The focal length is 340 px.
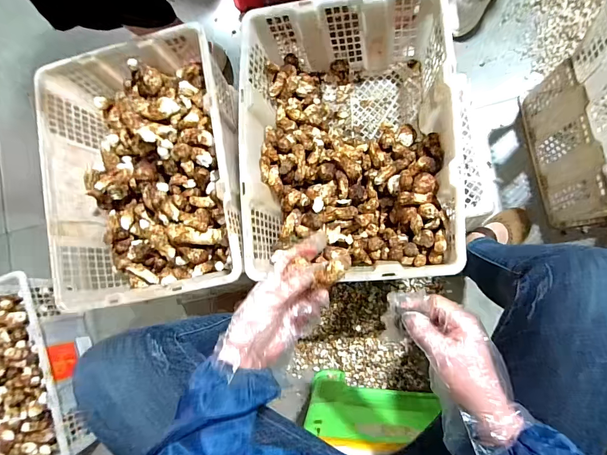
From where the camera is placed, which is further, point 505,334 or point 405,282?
point 405,282

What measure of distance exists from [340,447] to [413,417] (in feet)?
0.501

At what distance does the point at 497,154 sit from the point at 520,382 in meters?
0.657

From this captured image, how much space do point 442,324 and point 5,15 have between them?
4.917 feet

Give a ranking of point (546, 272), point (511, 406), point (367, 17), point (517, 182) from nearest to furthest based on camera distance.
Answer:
point (511, 406) → point (546, 272) → point (367, 17) → point (517, 182)

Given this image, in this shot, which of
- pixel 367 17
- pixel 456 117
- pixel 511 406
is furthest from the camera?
pixel 367 17

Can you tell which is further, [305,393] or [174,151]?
[305,393]

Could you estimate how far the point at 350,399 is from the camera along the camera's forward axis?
2.322 feet

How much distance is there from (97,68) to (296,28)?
0.402 m

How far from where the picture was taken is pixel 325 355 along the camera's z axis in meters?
0.835

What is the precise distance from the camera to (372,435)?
0.556 m

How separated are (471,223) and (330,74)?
1.499ft

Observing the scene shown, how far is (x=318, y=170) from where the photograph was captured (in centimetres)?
67.3

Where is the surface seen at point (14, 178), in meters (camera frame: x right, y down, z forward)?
(-0.890, -0.147, 1.157)

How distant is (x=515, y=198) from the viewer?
80.4cm

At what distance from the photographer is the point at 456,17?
0.860 m

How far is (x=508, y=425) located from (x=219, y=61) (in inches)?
40.30

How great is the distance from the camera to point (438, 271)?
0.494 metres

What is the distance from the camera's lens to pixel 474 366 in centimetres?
29.6

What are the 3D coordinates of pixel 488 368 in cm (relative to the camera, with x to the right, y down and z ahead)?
(17.7, 13.5, 29.8)

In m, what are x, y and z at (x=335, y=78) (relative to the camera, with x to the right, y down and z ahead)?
(0.073, -0.318, 0.741)

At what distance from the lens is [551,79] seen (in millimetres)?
713

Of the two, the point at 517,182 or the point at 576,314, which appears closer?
the point at 576,314
